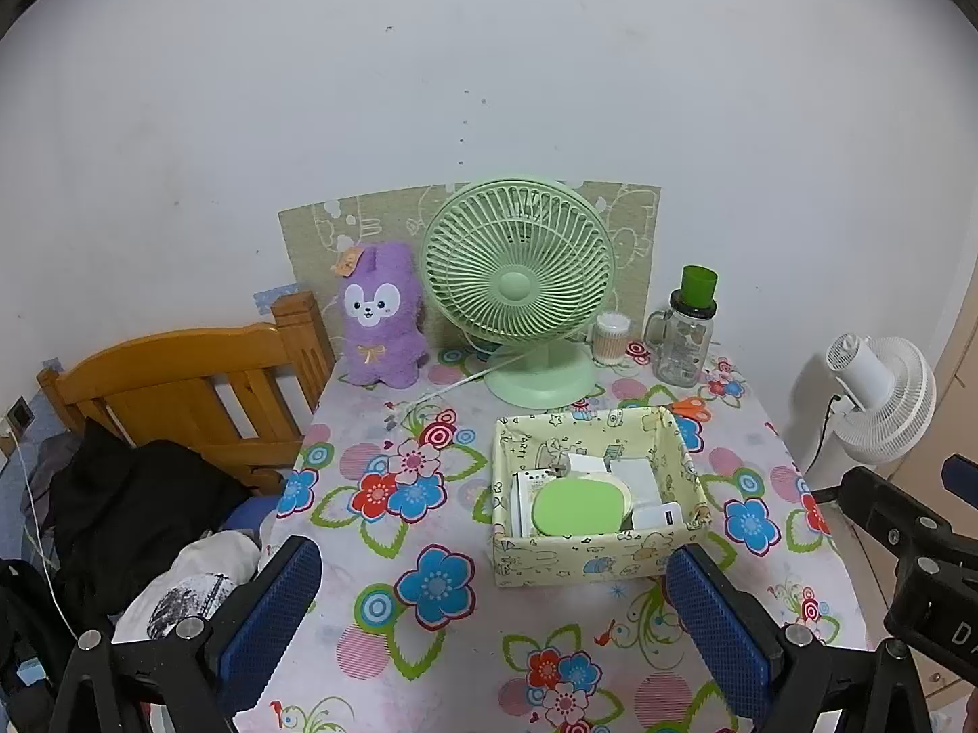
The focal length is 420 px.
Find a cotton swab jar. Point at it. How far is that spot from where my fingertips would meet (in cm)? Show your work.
Where the fingertips would meet: at (490, 529), depth ≈ 13.1 cm
Cotton swab jar: at (609, 338), depth ≈ 64.2 cm
Forward = object depth − fingertip depth = 64.2 − 13.1 = 51.1 cm
Right of the fingertips ≈ 19.0 cm
Down from the fingertips ≈ -16.8 cm
Distance = √(forward² + right² + down²) = √(51.1² + 19.0² + (-16.8)²) = 57.0 cm
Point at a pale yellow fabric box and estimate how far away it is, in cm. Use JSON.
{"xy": [583, 565], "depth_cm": 36.6}
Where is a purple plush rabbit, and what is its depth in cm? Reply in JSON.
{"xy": [378, 317], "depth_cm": 59.3}
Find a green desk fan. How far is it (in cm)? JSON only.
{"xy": [517, 285], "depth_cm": 42.8}
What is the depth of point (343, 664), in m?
0.35
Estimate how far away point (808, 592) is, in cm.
35.0
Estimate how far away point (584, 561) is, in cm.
35.9
